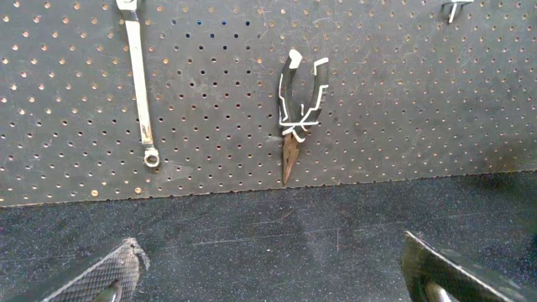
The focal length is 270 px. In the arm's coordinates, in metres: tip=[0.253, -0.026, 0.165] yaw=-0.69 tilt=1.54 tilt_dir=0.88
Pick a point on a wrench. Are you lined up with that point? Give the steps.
Wrench: at (138, 80)
Where the gripper would land if lowered vertically: below the picture
Offset right in the picture ≈ -0.150 m
Offset up in the picture ≈ 0.217 m
Picture right, in the arm's axes = (cos(yaw), sin(yaw)) = (cos(-0.69), sin(-0.69)) = (0.771, -0.637)
Picture up, in the arm's axes = (-sin(yaw), cos(yaw)) = (0.637, 0.771)
Move = offset right × picture right + offset up × picture up = -0.150 × (0.771, -0.637) + 0.217 × (0.637, 0.771) = (0.023, 0.263) m
Goal = tip + move = (0.253, -0.026) + (0.023, 0.263) = (0.276, 0.237) m
Distance to move = √(0.023² + 0.263²) = 0.264 m
Lined up (within 0.02 m)? 0.264 ≥ 0.02, so no
